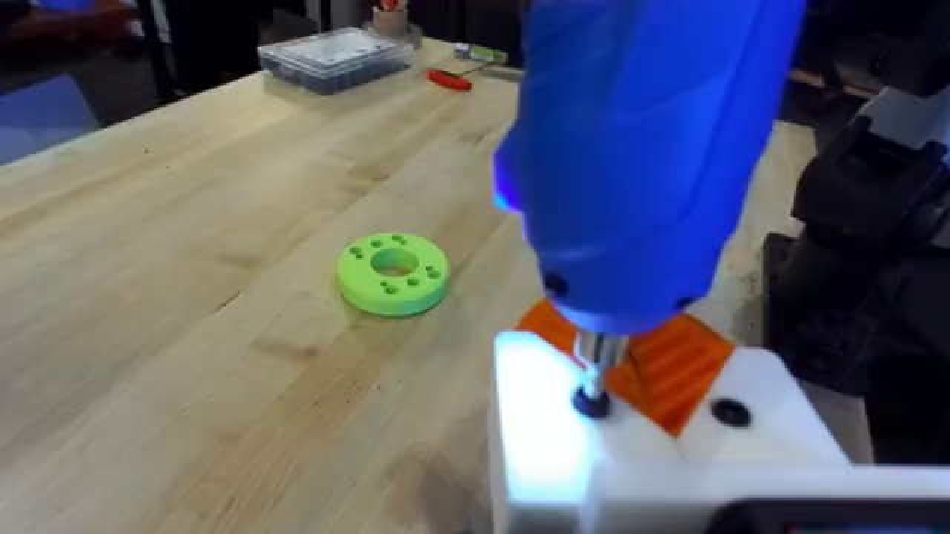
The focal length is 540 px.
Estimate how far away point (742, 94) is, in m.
0.09
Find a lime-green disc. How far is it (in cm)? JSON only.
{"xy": [391, 266], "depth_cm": 44.8}
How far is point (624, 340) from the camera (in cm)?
11.6
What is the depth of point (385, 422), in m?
0.34
